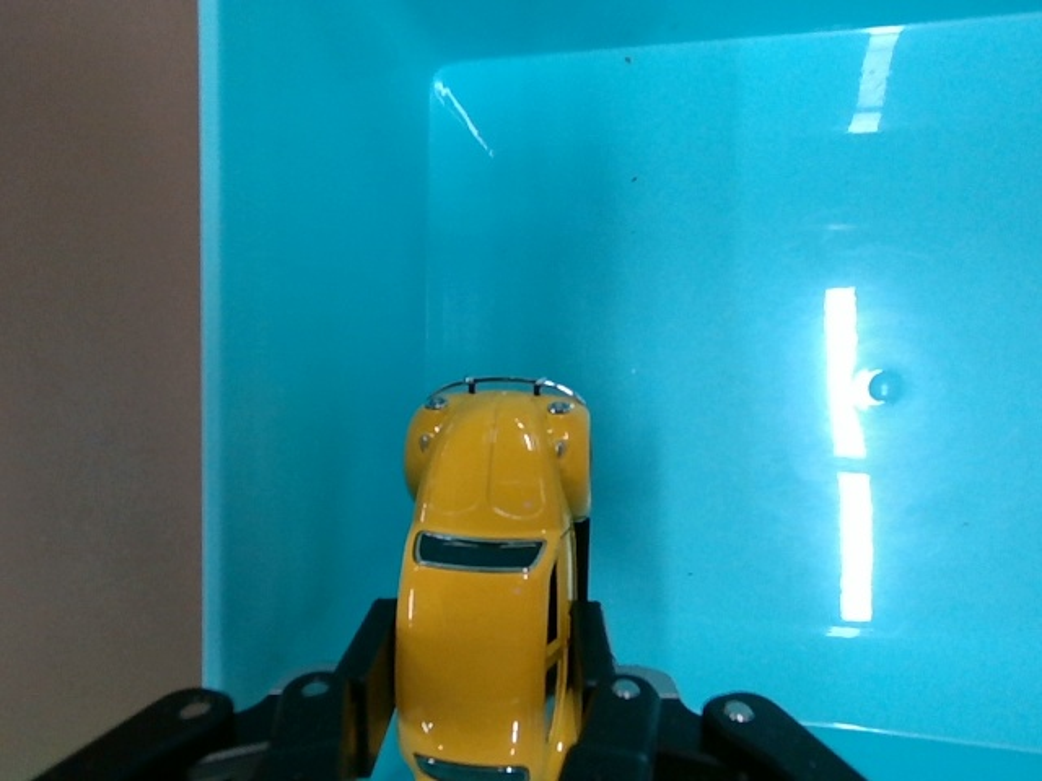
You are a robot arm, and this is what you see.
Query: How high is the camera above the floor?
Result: 0.214 meters.
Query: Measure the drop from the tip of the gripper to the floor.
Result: 0.058 meters.
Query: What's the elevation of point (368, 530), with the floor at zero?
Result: 0.040 meters.
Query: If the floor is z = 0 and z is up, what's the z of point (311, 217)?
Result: 0.066 meters.
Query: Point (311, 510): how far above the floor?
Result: 0.069 meters.
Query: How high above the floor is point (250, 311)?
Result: 0.090 meters.
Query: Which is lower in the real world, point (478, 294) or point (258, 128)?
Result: Point (478, 294).
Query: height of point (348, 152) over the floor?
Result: 0.048 meters.
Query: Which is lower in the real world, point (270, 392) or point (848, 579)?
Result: Point (848, 579).
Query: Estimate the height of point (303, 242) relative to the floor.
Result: 0.070 meters.
